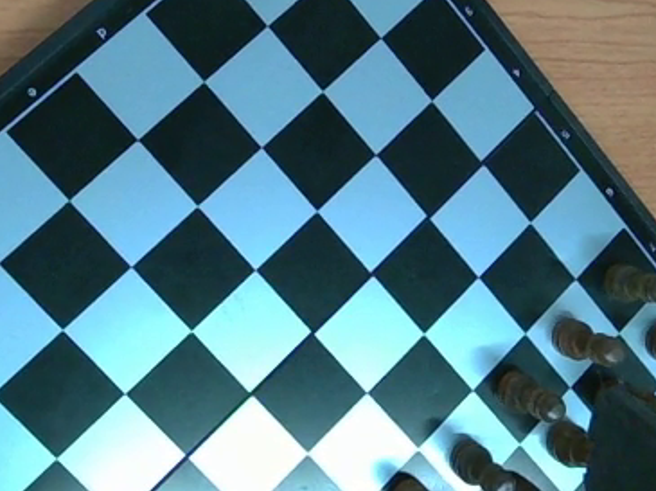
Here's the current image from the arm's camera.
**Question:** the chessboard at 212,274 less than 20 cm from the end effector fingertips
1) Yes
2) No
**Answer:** 1)

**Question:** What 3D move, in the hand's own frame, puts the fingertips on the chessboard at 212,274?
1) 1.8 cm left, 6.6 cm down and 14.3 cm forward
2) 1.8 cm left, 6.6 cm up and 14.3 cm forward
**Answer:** 1)

